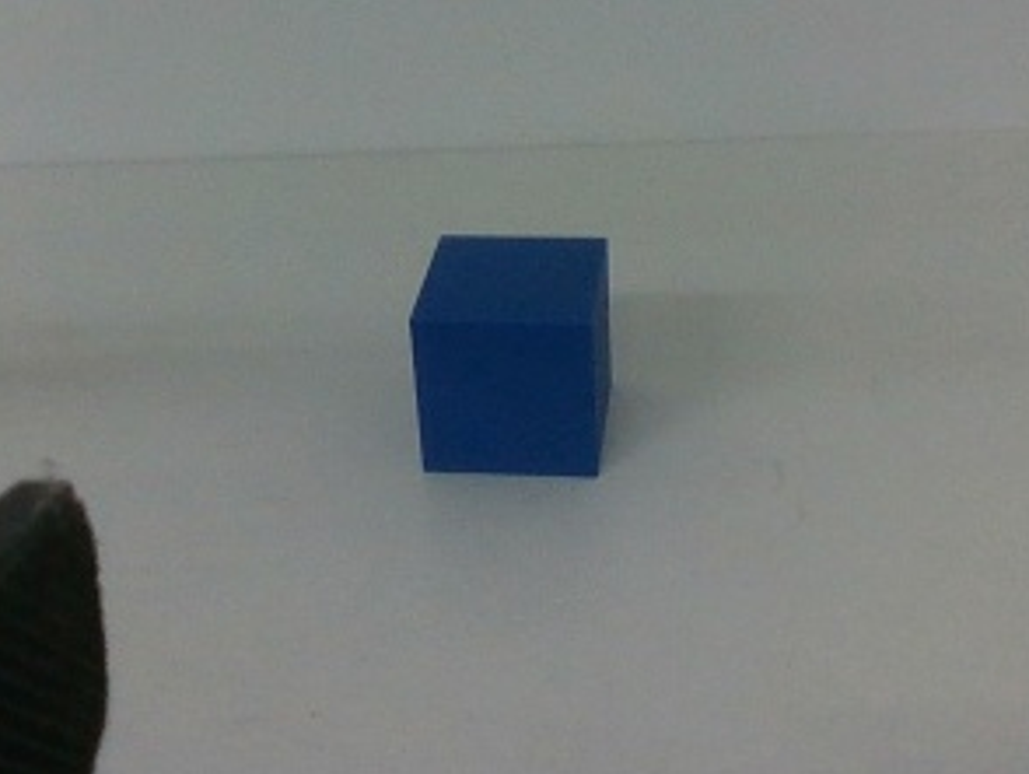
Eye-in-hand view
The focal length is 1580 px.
[request] How wide do my fingers need to spread to hold the blue cube (cm)?
[reply] Approx. 5.2 cm.
[request] distance camera the blue cube
Answer in cm.
[reply] Approx. 42.4 cm.
